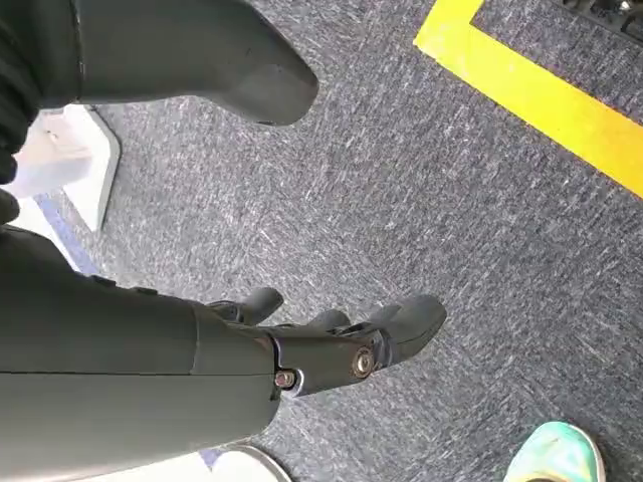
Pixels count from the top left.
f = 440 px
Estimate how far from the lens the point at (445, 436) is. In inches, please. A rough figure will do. 27 inches
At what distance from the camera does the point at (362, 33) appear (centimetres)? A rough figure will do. 66 centimetres
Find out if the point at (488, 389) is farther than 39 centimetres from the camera Yes
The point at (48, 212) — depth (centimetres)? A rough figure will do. 140 centimetres
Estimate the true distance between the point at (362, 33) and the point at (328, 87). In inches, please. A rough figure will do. 4 inches
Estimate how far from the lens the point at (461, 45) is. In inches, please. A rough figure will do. 23 inches
